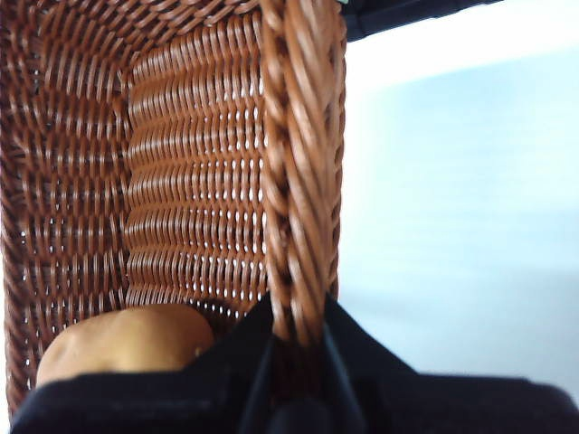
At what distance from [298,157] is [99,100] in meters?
0.186

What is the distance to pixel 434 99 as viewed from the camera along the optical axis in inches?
13.97

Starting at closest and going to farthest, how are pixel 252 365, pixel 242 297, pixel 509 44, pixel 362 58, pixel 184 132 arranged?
pixel 252 365
pixel 242 297
pixel 184 132
pixel 509 44
pixel 362 58

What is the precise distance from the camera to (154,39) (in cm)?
21.7

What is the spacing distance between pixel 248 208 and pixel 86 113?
0.406 ft

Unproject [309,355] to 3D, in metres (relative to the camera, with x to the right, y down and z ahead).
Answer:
(0.003, 0.035, 0.101)

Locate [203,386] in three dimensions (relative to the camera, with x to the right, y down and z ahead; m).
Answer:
(-0.013, 0.023, 0.056)

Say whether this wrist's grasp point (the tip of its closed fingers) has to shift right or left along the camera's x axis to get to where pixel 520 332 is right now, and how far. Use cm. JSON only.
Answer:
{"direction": "right", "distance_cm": 13.4}

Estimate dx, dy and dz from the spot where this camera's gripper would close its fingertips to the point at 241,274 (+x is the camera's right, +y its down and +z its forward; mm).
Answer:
(-26, -3, 59)

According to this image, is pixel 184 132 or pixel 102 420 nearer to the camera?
pixel 102 420

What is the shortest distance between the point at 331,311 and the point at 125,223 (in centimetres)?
17.5

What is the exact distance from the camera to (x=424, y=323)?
0.282m

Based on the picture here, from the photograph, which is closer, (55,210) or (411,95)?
(55,210)

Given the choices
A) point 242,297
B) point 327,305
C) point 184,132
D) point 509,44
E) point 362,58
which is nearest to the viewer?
point 327,305

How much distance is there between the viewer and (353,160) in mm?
379

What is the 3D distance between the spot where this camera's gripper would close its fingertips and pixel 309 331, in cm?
2.3

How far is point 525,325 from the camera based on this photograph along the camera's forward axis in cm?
24.7

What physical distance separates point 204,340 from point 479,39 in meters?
0.335

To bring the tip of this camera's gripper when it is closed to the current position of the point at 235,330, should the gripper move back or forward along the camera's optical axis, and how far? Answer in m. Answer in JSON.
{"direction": "back", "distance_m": 0.026}

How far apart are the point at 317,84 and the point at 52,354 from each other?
0.162 metres

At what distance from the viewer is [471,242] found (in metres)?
0.286

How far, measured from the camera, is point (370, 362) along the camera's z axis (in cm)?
8.4

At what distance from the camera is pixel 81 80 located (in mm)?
230

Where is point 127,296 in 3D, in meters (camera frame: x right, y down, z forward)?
(-0.098, 0.047, 0.237)

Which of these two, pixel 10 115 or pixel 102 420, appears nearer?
pixel 102 420

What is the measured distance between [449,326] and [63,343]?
22.4cm

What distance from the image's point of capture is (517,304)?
25.5 centimetres
